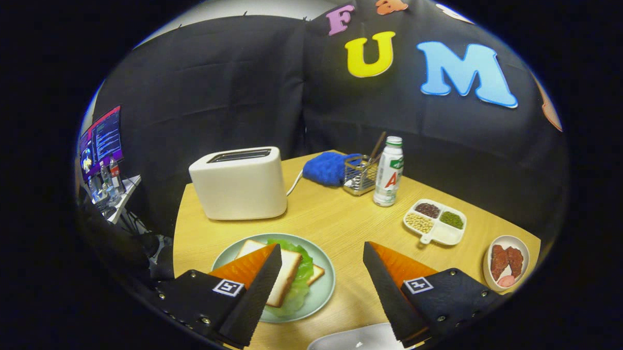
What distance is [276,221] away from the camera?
1.213ft

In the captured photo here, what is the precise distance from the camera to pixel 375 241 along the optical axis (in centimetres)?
29.0

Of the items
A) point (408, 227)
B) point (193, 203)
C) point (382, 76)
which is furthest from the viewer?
point (382, 76)

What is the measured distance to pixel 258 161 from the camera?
12.47 inches

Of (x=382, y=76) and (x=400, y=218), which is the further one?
(x=382, y=76)

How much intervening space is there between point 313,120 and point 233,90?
1.814 ft

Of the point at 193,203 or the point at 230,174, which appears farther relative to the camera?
the point at 193,203

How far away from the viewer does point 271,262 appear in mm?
112

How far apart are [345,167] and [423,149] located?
30.0 cm

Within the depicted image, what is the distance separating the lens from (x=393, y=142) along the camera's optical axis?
0.346 meters

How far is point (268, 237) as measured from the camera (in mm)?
281

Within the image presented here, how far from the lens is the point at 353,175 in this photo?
0.471 metres

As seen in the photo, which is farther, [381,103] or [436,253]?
[381,103]

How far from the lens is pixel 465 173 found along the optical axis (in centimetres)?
37.2

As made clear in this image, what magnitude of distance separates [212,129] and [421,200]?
1.068 metres

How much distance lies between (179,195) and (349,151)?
3.576ft

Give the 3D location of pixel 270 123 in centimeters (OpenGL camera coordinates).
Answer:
(-26.7, 38.5, -102.8)

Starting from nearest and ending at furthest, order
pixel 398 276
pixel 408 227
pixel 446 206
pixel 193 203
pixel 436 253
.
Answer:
pixel 398 276
pixel 436 253
pixel 408 227
pixel 446 206
pixel 193 203

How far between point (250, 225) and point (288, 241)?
5.25 inches

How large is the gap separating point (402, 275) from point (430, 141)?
0.561m

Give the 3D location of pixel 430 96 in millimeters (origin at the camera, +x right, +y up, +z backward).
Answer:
(397, 313, -406)

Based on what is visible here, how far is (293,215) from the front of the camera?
1.280ft

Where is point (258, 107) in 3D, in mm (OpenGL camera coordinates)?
(-336, 482, -943)
